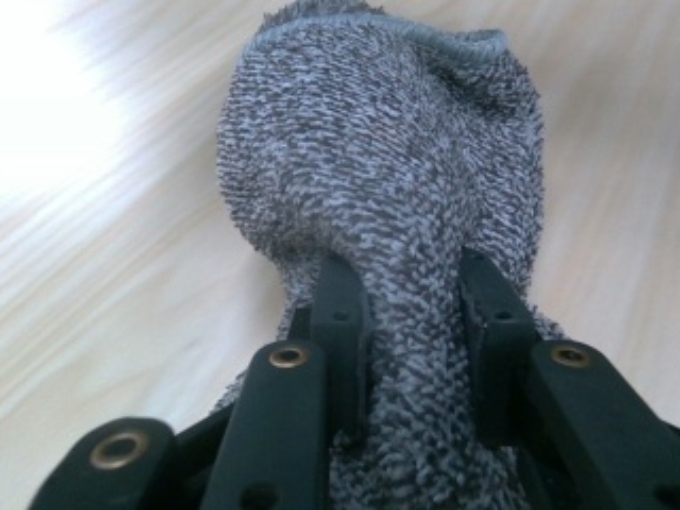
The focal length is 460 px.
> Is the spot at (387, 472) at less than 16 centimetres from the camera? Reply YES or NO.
YES
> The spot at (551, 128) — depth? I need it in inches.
About 8.7 inches
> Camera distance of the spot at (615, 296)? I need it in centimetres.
About 17.4 centimetres
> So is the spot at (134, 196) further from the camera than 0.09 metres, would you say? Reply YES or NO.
YES
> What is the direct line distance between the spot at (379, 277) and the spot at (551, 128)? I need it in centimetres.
About 18.6 centimetres
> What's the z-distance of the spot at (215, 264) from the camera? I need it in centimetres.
About 17.3 centimetres
